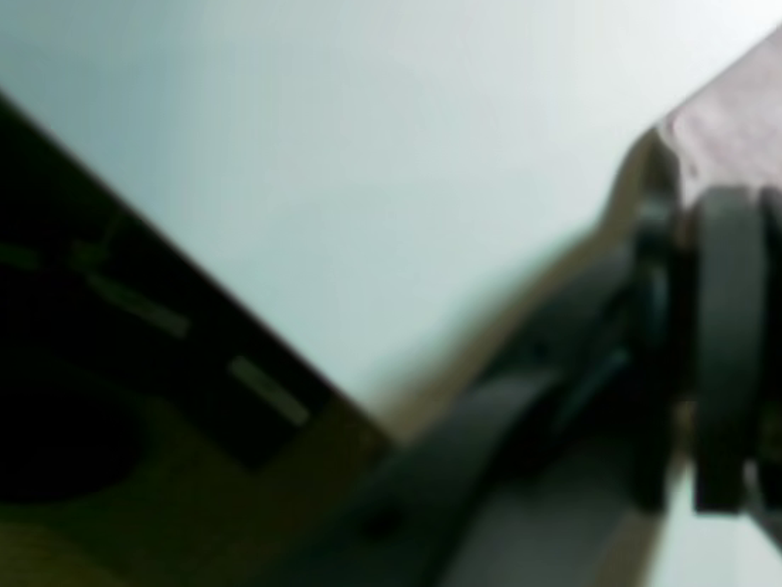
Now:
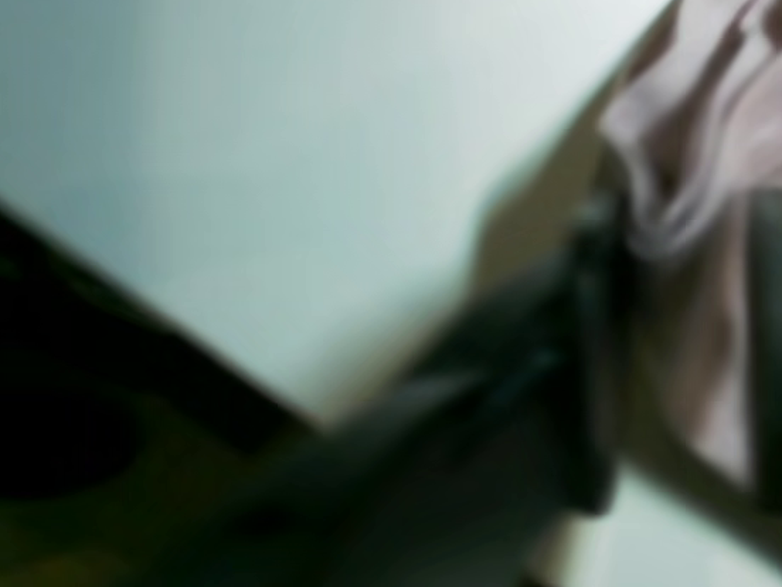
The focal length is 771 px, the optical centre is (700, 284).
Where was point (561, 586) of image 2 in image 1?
out of view
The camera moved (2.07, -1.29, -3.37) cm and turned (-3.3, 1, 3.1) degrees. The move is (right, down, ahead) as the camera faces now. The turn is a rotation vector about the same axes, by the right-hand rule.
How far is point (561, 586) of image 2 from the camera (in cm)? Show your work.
Match in image 1: out of view, so can't triangulate
Depth by eye: about 15.4 cm
